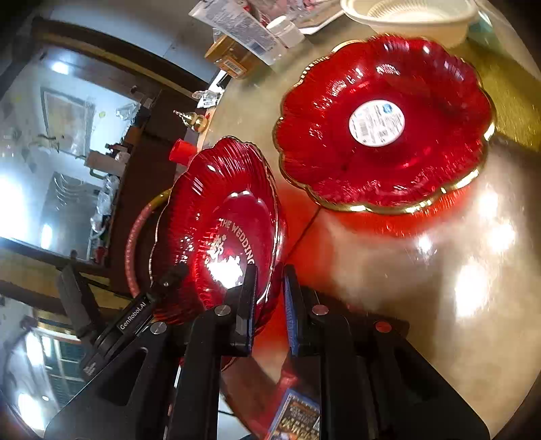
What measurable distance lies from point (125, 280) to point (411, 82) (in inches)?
45.61

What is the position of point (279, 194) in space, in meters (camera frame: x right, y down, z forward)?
(0.012, -0.028, 0.213)

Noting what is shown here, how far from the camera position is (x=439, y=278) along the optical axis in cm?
9.8

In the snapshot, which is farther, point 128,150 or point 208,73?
point 208,73

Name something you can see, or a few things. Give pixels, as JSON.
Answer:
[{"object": "printed packet", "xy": [298, 420]}, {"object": "ribbed bowl", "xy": [405, 17]}]

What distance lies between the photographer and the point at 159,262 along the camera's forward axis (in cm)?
21.7

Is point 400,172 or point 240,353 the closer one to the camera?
point 240,353

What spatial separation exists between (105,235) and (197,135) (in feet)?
2.69

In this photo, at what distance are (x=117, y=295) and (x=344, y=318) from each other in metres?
1.12

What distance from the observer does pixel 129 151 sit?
957 millimetres

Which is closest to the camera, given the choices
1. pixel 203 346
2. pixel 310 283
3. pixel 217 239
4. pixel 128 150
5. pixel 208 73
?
pixel 203 346

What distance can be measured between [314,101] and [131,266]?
102.2cm

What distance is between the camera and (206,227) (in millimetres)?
215

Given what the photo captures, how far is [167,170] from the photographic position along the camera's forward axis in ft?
3.55

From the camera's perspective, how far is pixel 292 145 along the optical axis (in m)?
0.14

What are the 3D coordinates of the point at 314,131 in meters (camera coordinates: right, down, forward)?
(0.035, -0.069, 0.147)

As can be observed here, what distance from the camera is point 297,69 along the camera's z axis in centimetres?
25.0

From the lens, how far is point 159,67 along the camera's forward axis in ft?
3.54
